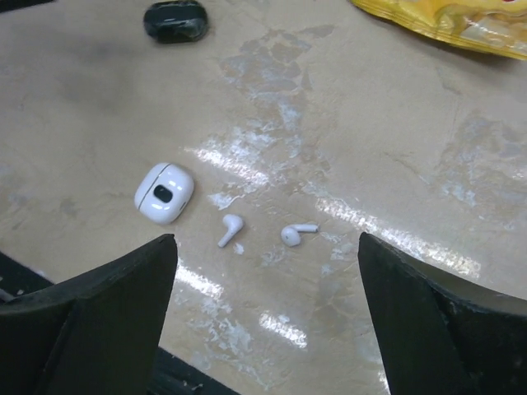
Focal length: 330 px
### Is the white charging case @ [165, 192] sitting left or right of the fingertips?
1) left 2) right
1

